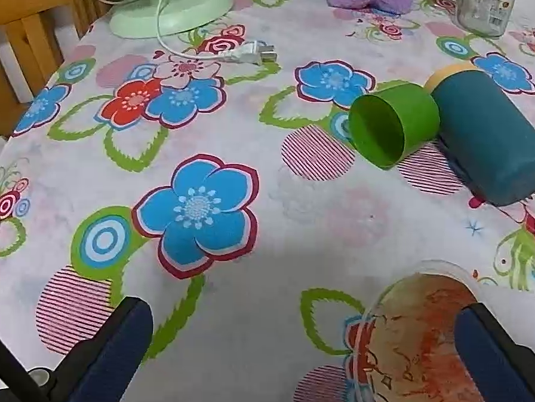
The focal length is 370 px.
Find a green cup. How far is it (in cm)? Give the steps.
Location: (394, 106)
Endpoints: (373, 92), (413, 151)
Apparent size = sqrt((413 - 373)^2 + (151 - 92)^2) = 71 px
True size ≈ 4.9 cm
Depth = focal length * true size / apparent size = 370 * 4.9 / 71 = 25.5 cm
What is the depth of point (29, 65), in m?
0.530
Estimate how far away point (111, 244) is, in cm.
21.6
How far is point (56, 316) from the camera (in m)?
0.181
